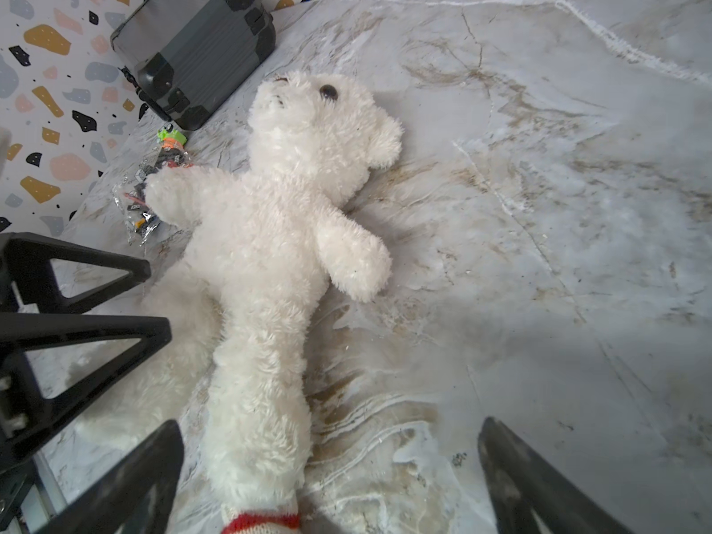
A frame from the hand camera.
The distance between the lens and the spot at pixel 600,84 is 0.248 m.
The distance between the lens and the spot at pixel 468,455 is 0.181 m.
The distance between the lens and the spot at pixel 545,370 is 0.185 m.
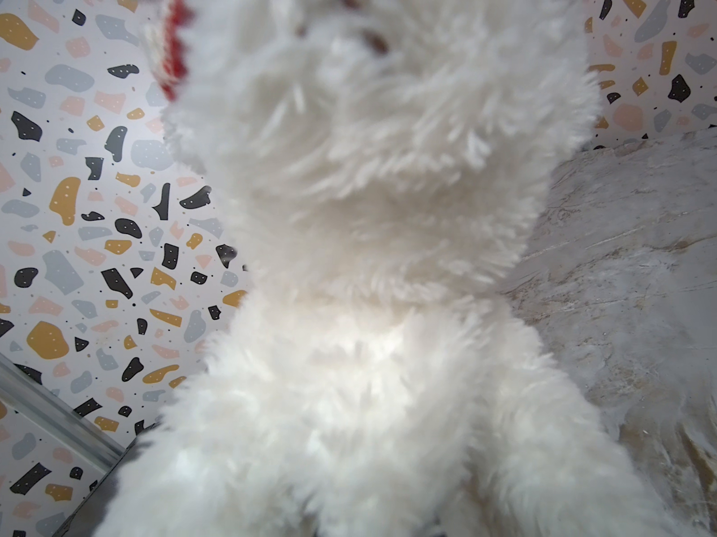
The distance between the lens and the spot at pixel 394,429 is 0.075 m.
The distance between the lens and the spot at pixel 367,218 is 0.072 m.
The distance between the lens and the spot at pixel 185,290 is 0.617 m.
